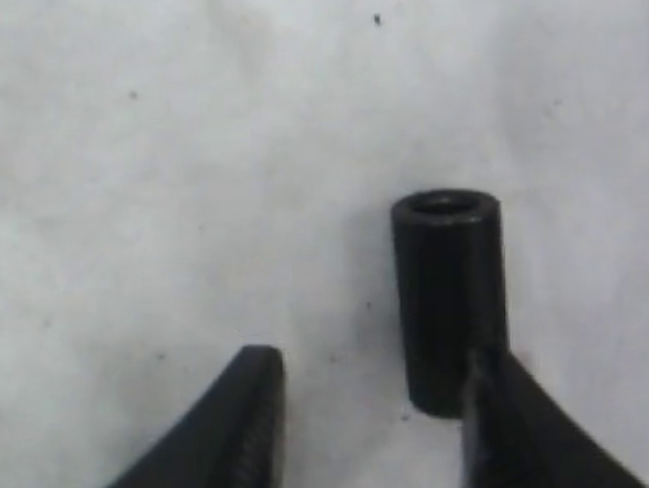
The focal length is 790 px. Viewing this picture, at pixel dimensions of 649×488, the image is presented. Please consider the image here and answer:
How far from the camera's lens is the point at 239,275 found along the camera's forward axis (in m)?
0.13

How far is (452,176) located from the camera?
0.13 meters

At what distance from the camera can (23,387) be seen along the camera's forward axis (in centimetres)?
13.3

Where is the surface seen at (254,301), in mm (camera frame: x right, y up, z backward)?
(-12, -9, -134)

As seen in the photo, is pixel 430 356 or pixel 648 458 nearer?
pixel 430 356

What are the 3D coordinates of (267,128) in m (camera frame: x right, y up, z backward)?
(-0.009, 0.018, -0.126)

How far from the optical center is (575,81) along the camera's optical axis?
0.13 meters

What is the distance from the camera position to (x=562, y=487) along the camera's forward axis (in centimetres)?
8.0

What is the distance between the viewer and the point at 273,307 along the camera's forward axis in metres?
0.14

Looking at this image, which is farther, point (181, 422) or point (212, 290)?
point (212, 290)

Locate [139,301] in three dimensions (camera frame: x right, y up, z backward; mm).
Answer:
(-30, -9, -132)

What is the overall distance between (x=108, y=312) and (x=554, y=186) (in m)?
0.08

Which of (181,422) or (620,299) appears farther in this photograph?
(620,299)

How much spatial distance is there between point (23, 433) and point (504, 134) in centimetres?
9.3

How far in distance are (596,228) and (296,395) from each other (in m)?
0.06

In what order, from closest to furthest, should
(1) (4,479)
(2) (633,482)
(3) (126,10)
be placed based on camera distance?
1. (2) (633,482)
2. (3) (126,10)
3. (1) (4,479)

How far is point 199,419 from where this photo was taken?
0.10 meters

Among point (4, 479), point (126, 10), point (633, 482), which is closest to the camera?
point (633, 482)

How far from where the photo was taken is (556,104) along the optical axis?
0.432 ft

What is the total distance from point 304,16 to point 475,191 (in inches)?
1.59

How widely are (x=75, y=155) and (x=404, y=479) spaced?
0.268ft

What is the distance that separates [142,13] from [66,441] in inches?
2.79

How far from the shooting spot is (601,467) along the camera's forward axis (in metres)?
0.08
